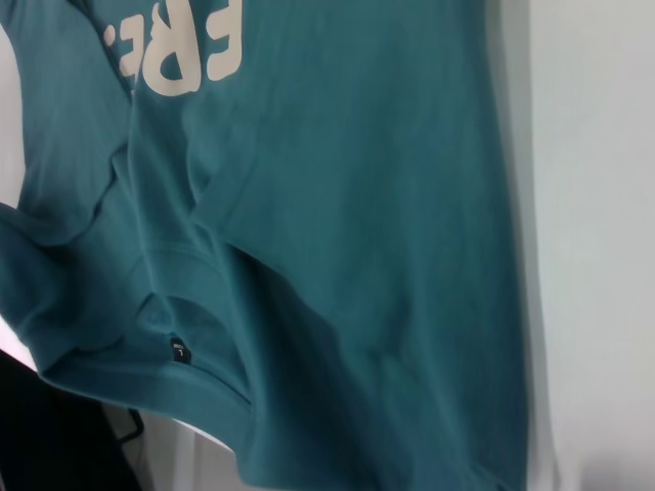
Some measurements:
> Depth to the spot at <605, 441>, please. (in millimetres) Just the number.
198
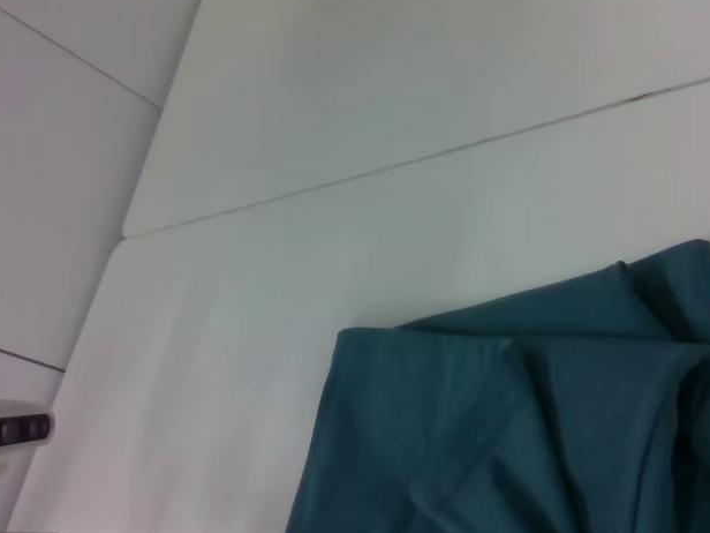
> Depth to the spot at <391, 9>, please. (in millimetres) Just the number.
679
